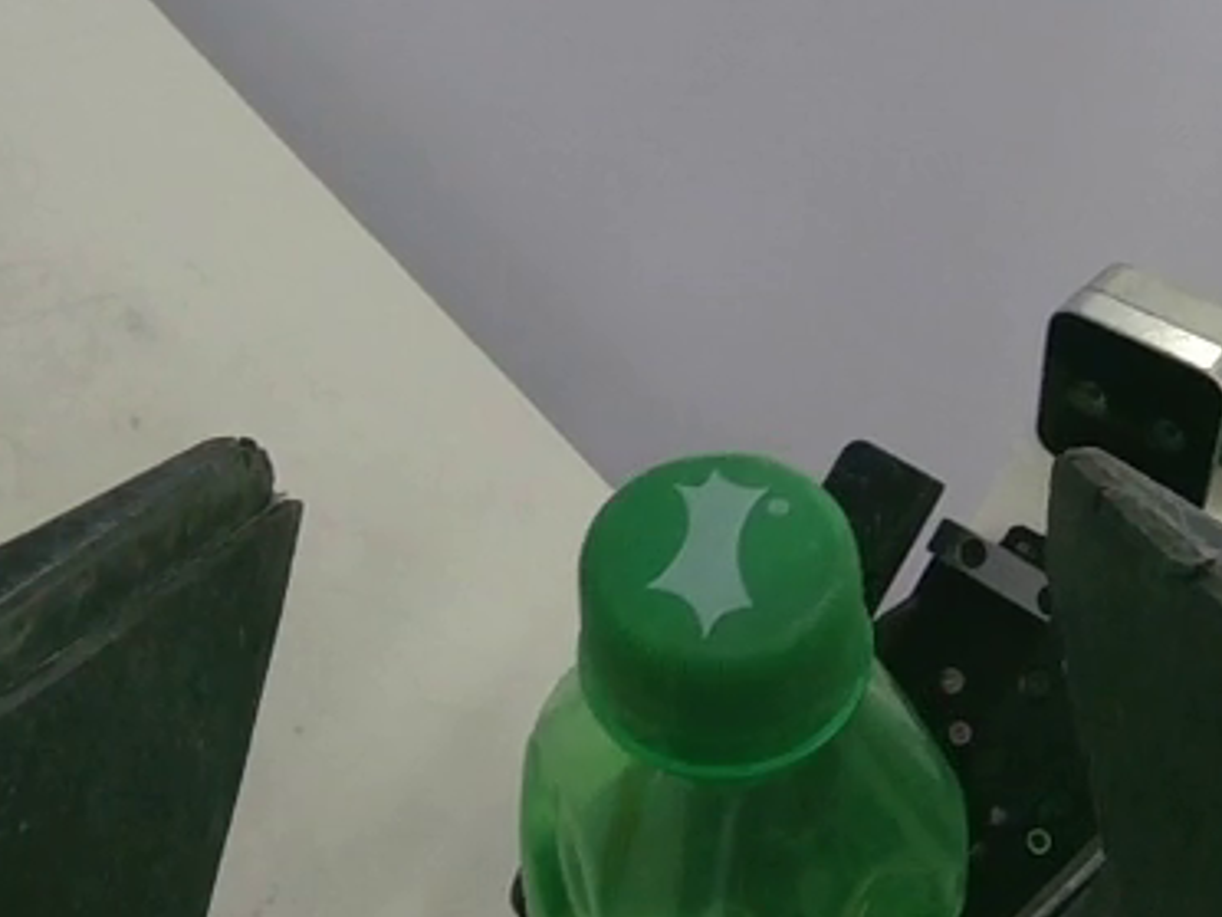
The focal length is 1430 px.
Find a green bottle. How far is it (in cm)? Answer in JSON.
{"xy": [737, 783], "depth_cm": 15.4}
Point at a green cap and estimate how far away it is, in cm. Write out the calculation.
Position in the image: (727, 652)
Edges: (725, 455), (725, 774)
Size in pixels = 774 - 455 = 319 px
True size ≈ 3.3 cm
Depth = focal length * true size / size in pixels = 1430 * 3.3 / 319 = 14.8 cm
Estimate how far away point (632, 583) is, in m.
0.14
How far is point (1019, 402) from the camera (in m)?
0.75
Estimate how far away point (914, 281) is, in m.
0.75
